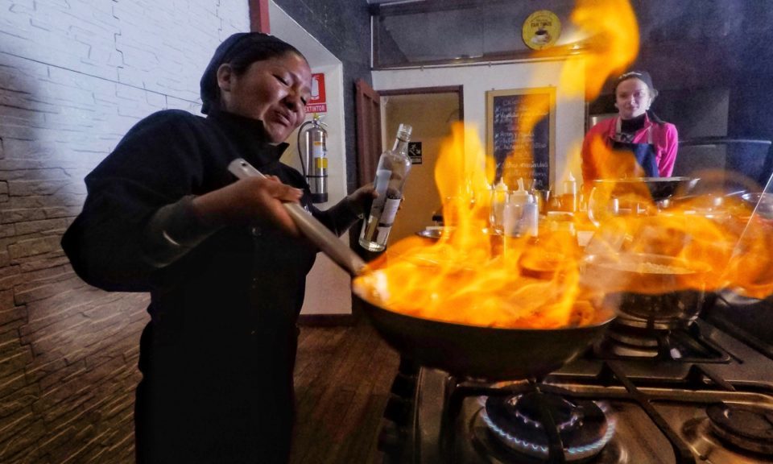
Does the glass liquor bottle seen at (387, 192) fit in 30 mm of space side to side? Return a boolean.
False

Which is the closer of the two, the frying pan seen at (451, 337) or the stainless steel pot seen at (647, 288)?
frying pan

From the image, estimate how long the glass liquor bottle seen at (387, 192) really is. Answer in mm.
298

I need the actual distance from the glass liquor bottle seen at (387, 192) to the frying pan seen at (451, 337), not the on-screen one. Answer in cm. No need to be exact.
60

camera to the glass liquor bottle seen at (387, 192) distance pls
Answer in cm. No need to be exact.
111

